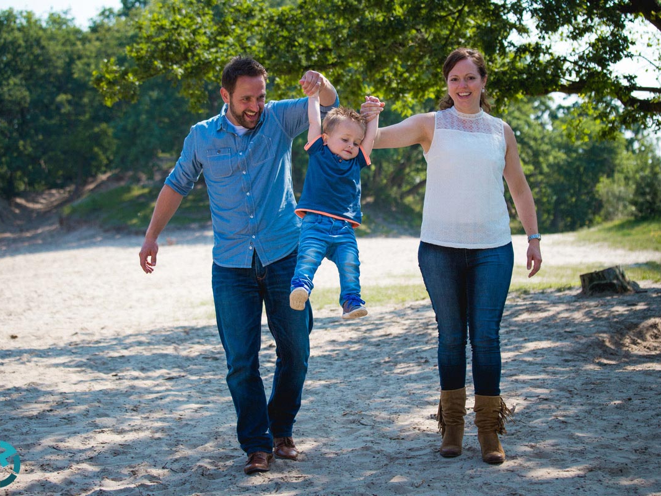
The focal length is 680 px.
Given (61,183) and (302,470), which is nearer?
(302,470)

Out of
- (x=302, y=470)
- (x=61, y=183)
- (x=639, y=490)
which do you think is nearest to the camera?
(x=639, y=490)

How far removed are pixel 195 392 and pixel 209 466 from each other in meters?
2.24

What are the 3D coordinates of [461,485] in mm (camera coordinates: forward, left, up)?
(3509, -679, -1224)

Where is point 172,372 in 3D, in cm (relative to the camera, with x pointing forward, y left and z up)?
(719, 167, -131)

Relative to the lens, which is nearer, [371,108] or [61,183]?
[371,108]

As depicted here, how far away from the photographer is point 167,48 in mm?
11537

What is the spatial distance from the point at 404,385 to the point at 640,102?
5.85 meters

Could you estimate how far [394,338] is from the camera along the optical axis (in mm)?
8447

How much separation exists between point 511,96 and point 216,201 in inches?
262

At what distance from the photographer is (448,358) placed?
3846 millimetres

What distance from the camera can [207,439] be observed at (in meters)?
4.68

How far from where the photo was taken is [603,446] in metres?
4.05

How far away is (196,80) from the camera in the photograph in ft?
38.4

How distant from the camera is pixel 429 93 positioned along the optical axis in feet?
36.5

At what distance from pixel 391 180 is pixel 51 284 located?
24.0 metres

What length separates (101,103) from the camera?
3566 centimetres

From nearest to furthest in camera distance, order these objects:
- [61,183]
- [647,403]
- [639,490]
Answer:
[639,490]
[647,403]
[61,183]

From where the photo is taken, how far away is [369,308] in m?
10.9

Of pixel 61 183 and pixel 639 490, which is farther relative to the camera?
pixel 61 183

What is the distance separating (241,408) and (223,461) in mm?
561

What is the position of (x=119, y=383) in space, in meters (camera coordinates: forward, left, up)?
(6.66, 2.07, -1.32)

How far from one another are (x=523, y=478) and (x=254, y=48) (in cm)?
926
